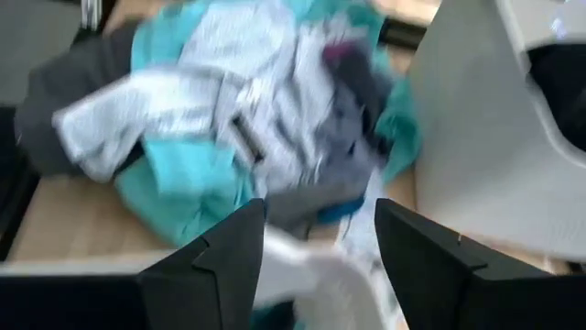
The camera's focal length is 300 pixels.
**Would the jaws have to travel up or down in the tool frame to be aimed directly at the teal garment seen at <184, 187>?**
Down.

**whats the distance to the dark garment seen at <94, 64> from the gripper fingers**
322 millimetres.

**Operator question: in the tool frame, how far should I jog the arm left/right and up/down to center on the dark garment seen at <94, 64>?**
Left: 220 millimetres, then up: 46 millimetres.

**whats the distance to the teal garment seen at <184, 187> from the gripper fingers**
155 millimetres.

